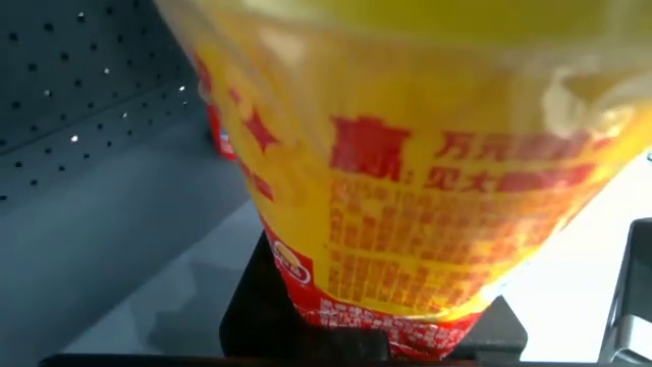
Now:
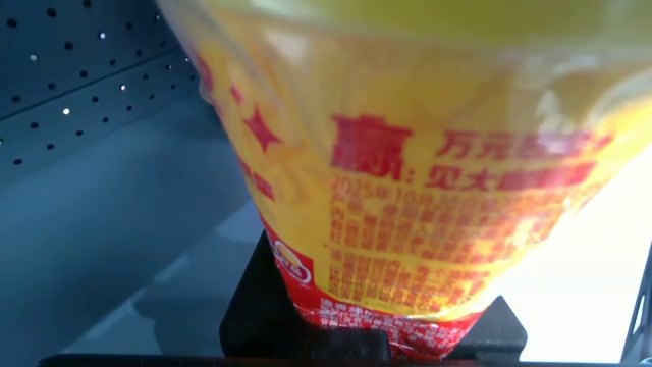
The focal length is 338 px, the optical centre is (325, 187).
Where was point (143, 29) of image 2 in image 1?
[141, 64]
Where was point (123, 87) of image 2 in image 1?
[125, 115]
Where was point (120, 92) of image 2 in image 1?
[122, 119]
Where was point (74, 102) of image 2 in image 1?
[82, 130]
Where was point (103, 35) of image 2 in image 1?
[107, 70]
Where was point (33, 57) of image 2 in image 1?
[47, 92]
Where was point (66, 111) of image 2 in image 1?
[75, 138]
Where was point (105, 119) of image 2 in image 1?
[109, 143]
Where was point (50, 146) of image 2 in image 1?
[60, 168]
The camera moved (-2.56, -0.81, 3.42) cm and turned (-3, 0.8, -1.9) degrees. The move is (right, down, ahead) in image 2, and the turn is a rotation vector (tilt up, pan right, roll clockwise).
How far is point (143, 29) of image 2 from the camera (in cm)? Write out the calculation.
Match in image 1: (141, 64)
Lens distortion: small
Corrected for the turn = (141, 64) rotated by (3, -0.8, 1.9) degrees = (135, 36)
Parallax in x = 135 - 143 = -8 px, too small to triangulate
Depth by eye ≈ 29.8 cm
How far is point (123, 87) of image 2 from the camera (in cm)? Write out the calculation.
Match in image 1: (125, 115)
Lens distortion: small
Corrected for the turn = (125, 115) rotated by (3, -0.8, 1.9) degrees = (119, 89)
Parallax in x = 119 - 123 = -4 px, too small to triangulate
Depth by eye ≈ 31.9 cm
